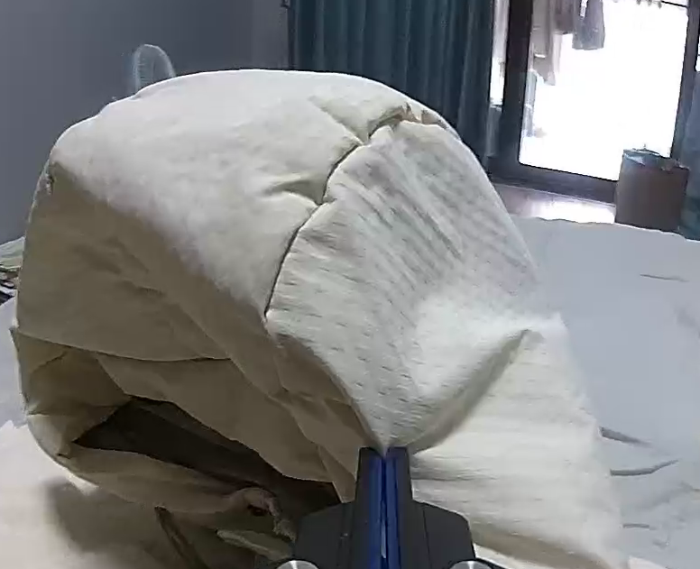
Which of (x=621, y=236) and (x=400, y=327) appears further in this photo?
(x=621, y=236)

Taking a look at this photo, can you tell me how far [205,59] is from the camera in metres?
2.154

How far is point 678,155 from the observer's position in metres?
1.943

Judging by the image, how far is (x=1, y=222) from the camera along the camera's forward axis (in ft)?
4.793

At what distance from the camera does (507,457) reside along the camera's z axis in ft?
0.415

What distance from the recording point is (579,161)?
2370mm

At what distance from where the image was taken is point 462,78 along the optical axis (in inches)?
81.99

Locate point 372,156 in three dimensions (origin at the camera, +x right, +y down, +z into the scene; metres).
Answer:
(0.005, -0.032, 0.136)

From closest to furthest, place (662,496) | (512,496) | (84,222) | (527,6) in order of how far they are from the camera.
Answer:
1. (512,496)
2. (84,222)
3. (662,496)
4. (527,6)

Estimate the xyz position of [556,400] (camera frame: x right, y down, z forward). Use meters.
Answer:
(0.054, 0.030, 0.137)

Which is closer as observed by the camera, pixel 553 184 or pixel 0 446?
pixel 0 446

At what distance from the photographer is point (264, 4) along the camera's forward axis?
231.5cm

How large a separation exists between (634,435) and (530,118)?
221.7 cm

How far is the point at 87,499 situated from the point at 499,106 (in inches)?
88.52

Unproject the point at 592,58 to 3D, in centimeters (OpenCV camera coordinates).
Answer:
(105.3, -103.0, 217.3)

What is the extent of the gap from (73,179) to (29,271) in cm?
4.4

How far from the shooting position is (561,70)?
225.3 centimetres

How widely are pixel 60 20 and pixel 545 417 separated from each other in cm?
185.3

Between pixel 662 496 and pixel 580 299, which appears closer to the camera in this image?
pixel 662 496

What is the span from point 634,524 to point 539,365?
10.78 inches

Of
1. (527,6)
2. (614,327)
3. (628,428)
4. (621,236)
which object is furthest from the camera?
(527,6)

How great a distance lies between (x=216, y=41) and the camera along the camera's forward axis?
2.175 metres

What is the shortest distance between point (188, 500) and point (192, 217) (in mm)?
119
